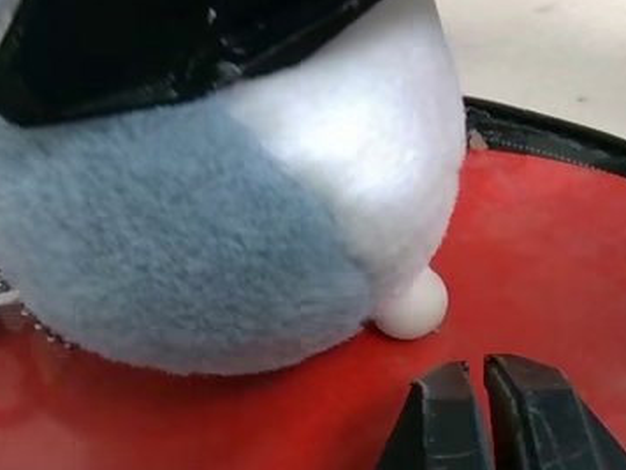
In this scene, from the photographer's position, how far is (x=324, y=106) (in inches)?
3.15

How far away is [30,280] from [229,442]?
0.124ft

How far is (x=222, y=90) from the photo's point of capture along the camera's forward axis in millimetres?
78

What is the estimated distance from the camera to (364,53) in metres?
0.082

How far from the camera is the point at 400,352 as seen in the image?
0.116 meters

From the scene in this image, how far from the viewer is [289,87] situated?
0.259ft

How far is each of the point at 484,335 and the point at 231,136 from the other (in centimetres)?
6.3

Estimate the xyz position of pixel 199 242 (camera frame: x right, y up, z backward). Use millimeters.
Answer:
(-12, -1, -81)

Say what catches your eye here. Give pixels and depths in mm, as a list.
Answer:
- small grey-white plush toy (187, 215): 80 mm

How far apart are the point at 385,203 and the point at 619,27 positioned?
18.9 cm

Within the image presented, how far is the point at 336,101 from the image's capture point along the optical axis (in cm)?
8.1

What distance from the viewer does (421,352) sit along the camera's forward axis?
116mm

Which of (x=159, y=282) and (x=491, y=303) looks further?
(x=491, y=303)

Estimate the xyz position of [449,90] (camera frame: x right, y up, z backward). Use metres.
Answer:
(0.018, 0.019, -0.093)

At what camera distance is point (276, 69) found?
3.08 inches

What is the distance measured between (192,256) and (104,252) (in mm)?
10

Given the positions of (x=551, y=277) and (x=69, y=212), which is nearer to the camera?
(x=69, y=212)
